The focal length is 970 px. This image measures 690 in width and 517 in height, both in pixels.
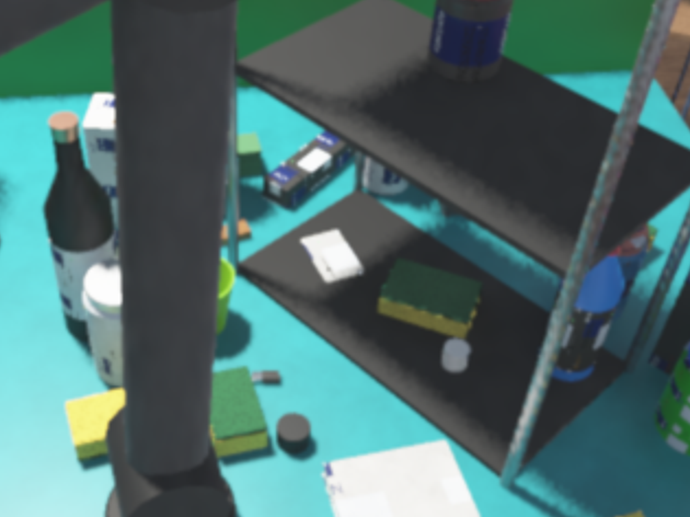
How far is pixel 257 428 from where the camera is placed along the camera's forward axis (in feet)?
3.393

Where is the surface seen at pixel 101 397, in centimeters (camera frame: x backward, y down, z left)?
(-104.9, 15.4, 26.9)

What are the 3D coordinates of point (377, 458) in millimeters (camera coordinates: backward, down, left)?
(-1038, 215, -34)

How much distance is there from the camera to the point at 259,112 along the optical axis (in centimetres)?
151.4

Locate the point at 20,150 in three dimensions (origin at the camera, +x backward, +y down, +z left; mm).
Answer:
(-1410, -162, 483)

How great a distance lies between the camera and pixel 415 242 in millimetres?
1307

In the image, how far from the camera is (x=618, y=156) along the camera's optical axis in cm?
74.0

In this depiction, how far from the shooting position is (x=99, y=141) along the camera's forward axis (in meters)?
1.162

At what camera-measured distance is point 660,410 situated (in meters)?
1.106

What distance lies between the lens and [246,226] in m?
1.300

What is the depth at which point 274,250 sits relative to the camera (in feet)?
4.187

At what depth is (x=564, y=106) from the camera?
1.022m
